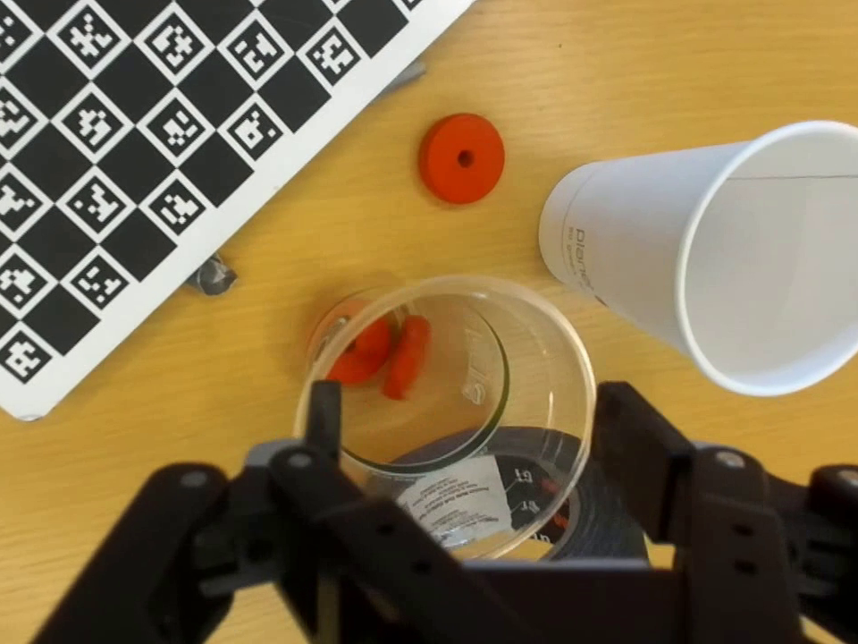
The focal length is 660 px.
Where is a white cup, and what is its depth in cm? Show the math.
Location: (622, 241)
Edge pixels: (710, 147), (759, 396)
Size in the image = √((759 − 710)² + (396 − 147)²) = 254 px
Physical size ≈ 8.1 cm
Depth = focal length × physical size / size in the image = 660 × 8.1 / 254 = 21.0 cm
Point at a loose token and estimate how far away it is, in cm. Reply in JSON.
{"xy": [462, 160], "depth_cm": 27.8}
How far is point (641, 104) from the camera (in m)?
0.30
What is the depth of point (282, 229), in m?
0.27
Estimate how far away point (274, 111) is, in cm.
24.1
